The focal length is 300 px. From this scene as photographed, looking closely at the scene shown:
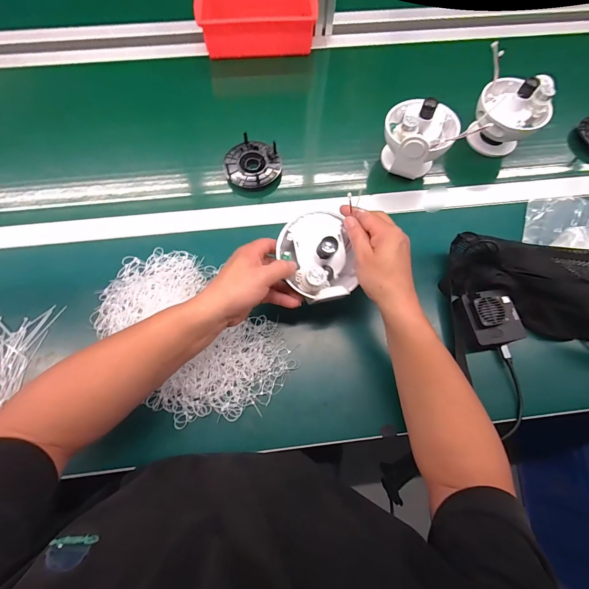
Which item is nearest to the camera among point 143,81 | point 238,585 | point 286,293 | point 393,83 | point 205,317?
point 238,585

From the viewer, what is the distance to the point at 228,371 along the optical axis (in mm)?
417

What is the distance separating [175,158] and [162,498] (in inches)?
43.03

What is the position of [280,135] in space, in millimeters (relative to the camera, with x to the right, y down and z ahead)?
(-45, -521, 991)

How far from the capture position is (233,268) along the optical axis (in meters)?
0.342

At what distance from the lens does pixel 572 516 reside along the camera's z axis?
2.711 ft

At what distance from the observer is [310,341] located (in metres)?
0.449

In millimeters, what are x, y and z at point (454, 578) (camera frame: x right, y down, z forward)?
(116, 206, 219)

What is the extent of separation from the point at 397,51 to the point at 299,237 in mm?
624

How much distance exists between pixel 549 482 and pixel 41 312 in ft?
4.359

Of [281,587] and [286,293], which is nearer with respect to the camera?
[281,587]

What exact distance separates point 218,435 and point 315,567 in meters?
0.223

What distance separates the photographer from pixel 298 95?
838 millimetres

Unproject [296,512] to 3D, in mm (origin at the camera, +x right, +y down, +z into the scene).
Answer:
(2, 197, 273)

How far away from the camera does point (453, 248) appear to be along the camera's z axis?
46.2cm

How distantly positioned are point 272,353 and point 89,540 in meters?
0.265

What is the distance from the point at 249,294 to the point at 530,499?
119.7 cm

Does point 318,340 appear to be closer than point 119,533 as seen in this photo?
No

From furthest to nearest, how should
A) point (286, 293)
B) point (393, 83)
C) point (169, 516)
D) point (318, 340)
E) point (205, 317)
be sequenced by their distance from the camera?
point (393, 83) → point (318, 340) → point (286, 293) → point (205, 317) → point (169, 516)

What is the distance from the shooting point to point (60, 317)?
45.8 centimetres

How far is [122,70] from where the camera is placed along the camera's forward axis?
833 mm

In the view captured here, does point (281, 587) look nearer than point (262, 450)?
Yes

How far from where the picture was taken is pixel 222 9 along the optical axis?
0.663m
